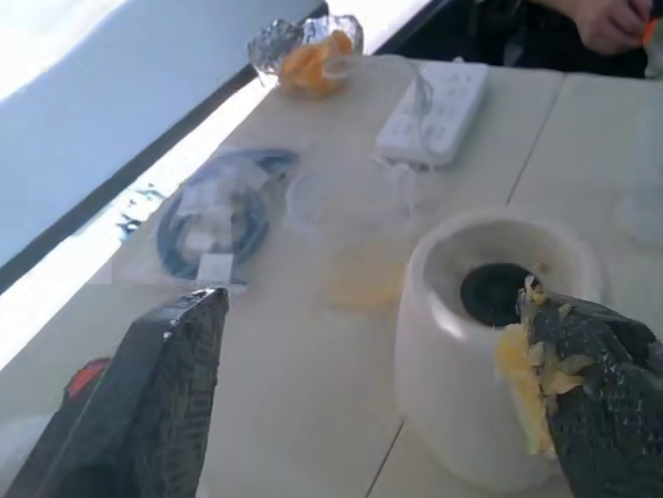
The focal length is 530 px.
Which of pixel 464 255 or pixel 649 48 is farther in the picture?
pixel 649 48

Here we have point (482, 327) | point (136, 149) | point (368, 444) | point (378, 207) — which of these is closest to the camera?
point (482, 327)

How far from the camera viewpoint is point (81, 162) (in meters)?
0.734

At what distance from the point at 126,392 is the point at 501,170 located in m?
0.546

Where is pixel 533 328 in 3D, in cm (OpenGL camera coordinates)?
(3.6, -1.5, -9.5)

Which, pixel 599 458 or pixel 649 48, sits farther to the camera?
pixel 649 48

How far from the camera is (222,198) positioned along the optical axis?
56.2cm

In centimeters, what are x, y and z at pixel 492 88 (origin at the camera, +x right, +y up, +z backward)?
(20.2, 20.3, -66.9)

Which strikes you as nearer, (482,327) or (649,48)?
(482,327)

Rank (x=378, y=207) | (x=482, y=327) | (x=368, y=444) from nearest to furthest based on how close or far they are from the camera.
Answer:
1. (x=482, y=327)
2. (x=368, y=444)
3. (x=378, y=207)

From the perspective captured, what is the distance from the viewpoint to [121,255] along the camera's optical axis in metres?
0.583

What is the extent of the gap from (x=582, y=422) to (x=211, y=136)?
0.858 meters

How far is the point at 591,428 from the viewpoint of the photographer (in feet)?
0.253

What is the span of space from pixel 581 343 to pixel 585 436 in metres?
0.014

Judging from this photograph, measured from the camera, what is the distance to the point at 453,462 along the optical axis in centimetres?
33.8

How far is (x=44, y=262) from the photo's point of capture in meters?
0.723

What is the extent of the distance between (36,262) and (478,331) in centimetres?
66.4

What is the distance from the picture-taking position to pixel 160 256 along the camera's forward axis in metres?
0.559

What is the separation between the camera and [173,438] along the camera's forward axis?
0.230 feet

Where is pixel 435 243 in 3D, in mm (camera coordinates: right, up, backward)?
(60, 3, -309)

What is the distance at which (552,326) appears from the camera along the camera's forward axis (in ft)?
0.292

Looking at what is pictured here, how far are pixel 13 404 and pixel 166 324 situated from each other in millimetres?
510

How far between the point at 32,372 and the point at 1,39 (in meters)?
0.395
